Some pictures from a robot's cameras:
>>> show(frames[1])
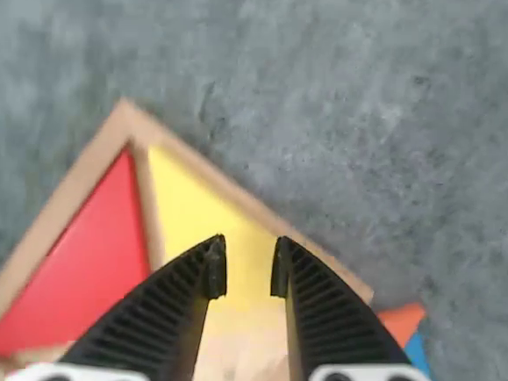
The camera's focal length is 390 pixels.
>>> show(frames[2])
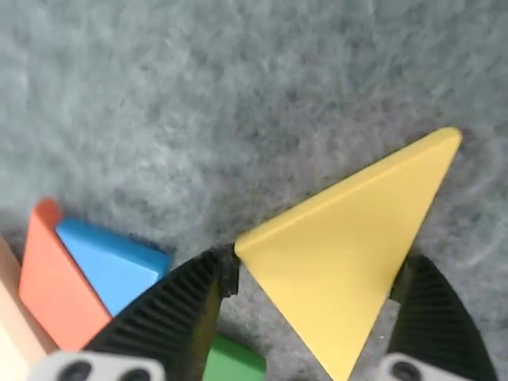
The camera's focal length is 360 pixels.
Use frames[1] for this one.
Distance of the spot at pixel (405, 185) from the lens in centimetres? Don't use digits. sixteen centimetres
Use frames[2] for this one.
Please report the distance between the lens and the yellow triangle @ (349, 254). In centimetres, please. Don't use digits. eleven centimetres
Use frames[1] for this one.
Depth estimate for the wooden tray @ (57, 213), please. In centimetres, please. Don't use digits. fifteen centimetres
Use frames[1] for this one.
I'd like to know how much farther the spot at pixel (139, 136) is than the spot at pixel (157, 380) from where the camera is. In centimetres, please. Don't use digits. seven centimetres
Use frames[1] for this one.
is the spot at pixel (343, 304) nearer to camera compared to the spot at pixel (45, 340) yes
